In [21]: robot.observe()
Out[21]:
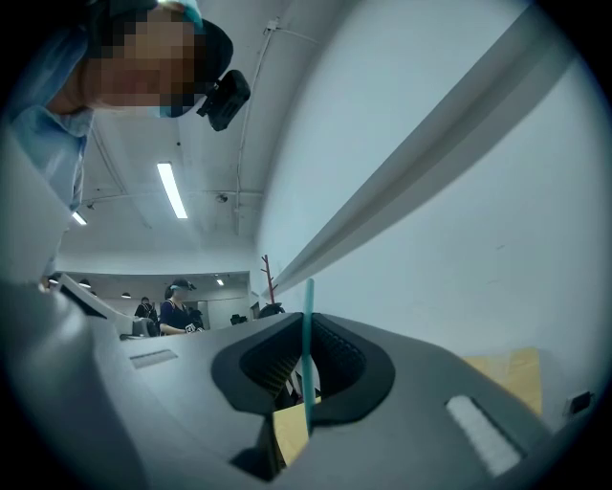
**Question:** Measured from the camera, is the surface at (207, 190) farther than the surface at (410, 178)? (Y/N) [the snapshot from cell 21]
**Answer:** Y.

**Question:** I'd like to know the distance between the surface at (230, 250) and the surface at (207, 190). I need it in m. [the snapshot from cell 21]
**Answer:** 1.63m.

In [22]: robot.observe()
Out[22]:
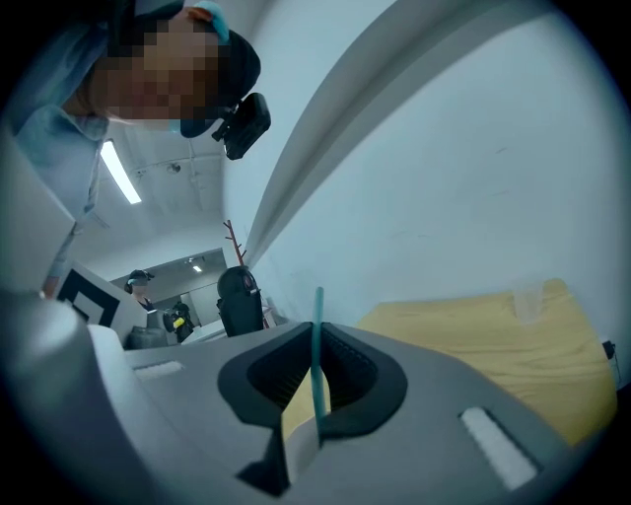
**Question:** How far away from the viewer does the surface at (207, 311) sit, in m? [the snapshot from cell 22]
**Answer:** 5.82m.

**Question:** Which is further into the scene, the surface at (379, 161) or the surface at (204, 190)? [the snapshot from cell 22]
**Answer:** The surface at (204, 190).

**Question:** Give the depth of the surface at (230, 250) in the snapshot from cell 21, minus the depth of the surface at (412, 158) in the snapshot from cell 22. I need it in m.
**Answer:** 3.07m.

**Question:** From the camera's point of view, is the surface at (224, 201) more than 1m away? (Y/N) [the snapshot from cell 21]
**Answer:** Y.

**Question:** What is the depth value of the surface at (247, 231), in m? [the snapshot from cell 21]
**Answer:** 3.50m.

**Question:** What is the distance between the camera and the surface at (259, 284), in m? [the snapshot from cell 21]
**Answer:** 3.19m.

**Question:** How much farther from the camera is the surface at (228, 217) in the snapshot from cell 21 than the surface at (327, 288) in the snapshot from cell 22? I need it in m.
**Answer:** 2.28m.

